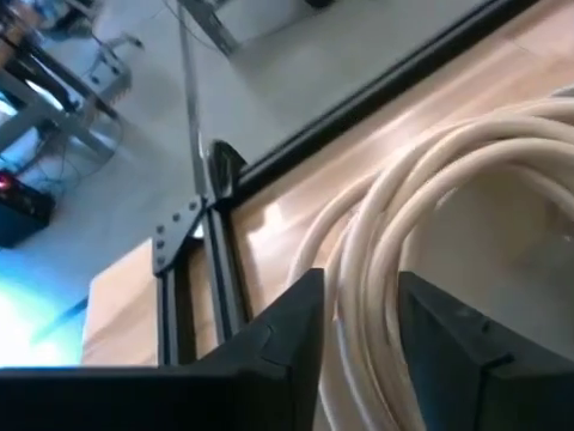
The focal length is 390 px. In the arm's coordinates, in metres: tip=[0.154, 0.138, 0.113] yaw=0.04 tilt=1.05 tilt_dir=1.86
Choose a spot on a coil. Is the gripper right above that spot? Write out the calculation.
Coil: at (358, 275)
Where the gripper would land: (365, 292)
Gap right in the image ≈ -0.002 m
Gap up in the image ≈ 0.005 m
Image right, in the arm's axes = (cos(yaw), sin(yaw)) = (cos(0.04), sin(0.04)) = (0.999, 0.040)
Image up, in the arm's axes = (-sin(yaw), cos(yaw)) = (-0.040, 0.999)
Move = gap right · image right + gap up · image up = -0.002 · (0.999, 0.040) + 0.005 · (-0.040, 0.999) = (-0.002, 0.005) m
New position = tip + move = (0.154, 0.138) + (-0.002, 0.005) = (0.152, 0.143) m
Distance to move = √((-0.002)² + 0.005²) = 0.005 m
Lined up (within 0.02 m)? 0.005 < 0.02, so yes
